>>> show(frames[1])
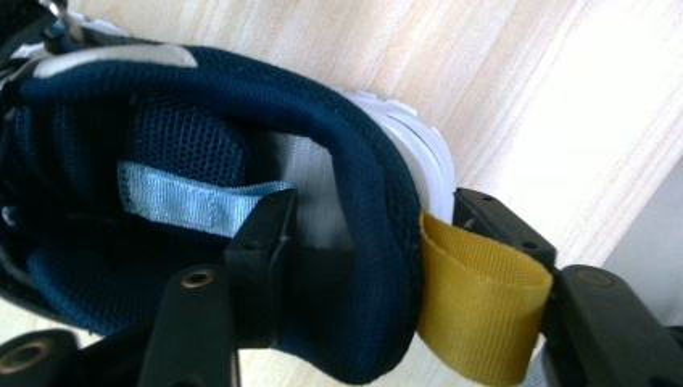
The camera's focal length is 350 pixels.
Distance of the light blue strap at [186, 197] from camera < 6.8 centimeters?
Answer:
No
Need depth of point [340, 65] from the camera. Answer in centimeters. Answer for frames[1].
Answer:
About 15.3 centimeters
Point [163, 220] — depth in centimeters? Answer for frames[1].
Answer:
About 10.1 centimeters
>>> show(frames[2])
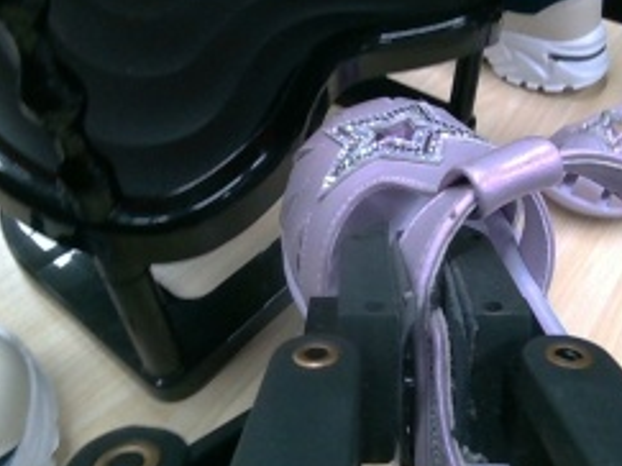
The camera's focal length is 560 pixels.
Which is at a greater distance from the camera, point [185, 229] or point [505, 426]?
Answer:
Point [185, 229]
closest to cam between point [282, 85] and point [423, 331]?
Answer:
Point [423, 331]
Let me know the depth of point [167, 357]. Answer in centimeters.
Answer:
About 23.4 centimeters
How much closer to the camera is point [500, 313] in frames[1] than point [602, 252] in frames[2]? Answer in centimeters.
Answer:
23.9 centimeters
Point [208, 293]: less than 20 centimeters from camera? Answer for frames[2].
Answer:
No
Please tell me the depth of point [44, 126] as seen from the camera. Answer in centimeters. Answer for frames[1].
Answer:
About 10.6 centimeters
